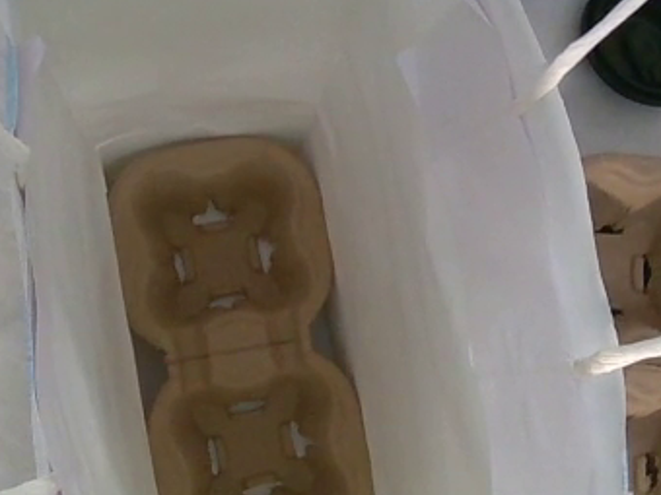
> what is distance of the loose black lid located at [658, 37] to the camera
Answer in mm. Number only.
487
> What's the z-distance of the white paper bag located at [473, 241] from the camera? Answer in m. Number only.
0.214
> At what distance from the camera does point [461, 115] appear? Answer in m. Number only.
0.210
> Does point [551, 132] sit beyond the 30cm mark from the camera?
No.
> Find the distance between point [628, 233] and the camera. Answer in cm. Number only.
42.5
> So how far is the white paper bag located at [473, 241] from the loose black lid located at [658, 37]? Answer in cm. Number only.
34.2
